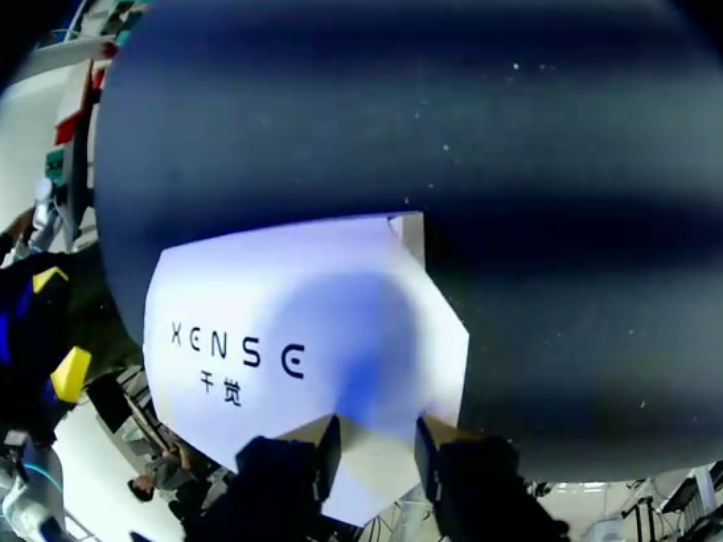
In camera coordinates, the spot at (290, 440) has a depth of 80 mm.
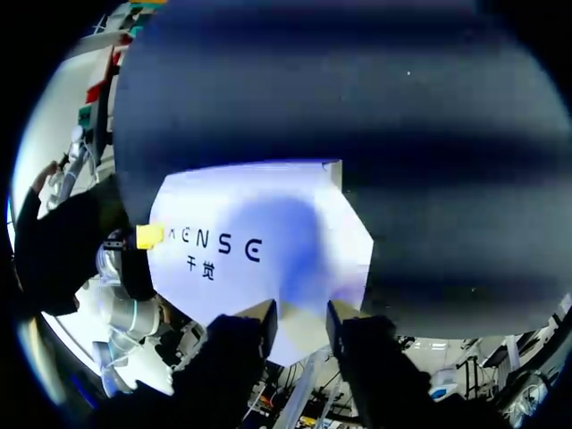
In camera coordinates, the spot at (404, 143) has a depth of 116 mm.
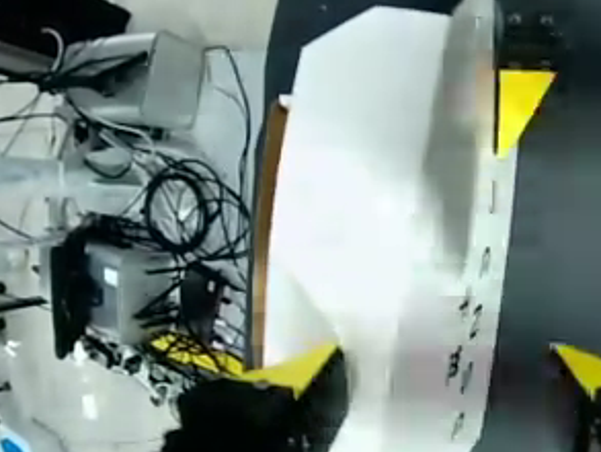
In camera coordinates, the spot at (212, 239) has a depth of 1140 mm.
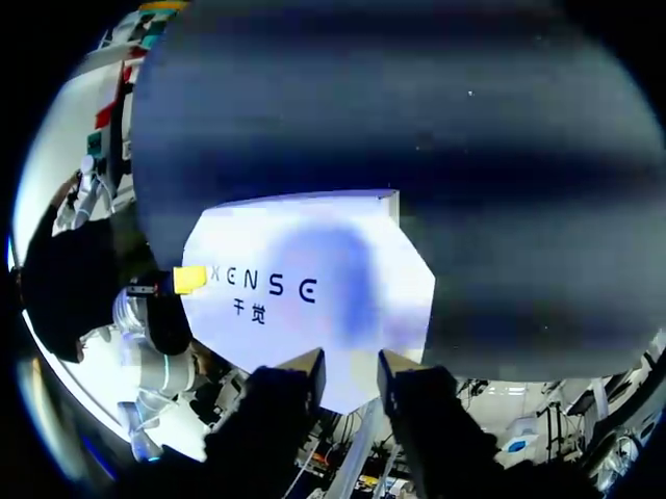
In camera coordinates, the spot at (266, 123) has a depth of 162 mm.
